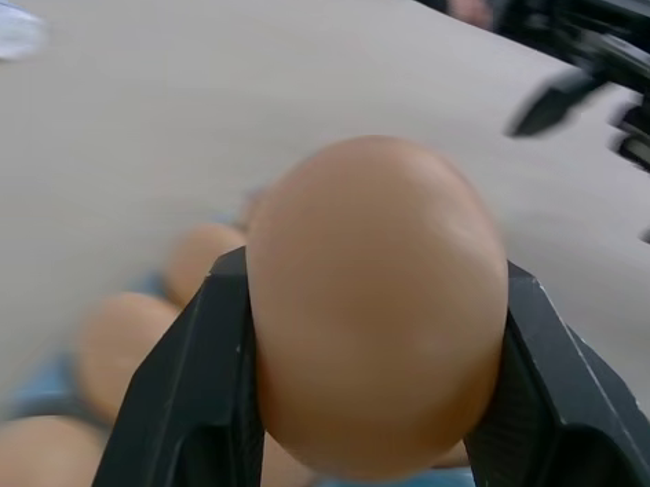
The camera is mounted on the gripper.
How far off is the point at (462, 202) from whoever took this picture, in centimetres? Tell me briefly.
From the viewpoint of this photo, the point at (462, 202) is 7.3 centimetres away.

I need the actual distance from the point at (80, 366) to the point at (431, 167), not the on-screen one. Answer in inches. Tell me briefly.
The distance from the point at (80, 366) to the point at (431, 167) is 6.2 inches.

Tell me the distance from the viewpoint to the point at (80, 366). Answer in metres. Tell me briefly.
The point at (80, 366) sits 0.185 metres from the camera.

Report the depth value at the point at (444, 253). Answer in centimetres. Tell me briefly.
Looking through the camera, the point at (444, 253) is about 6.7 centimetres away.

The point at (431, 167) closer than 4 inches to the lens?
yes

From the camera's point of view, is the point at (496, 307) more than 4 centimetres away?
yes

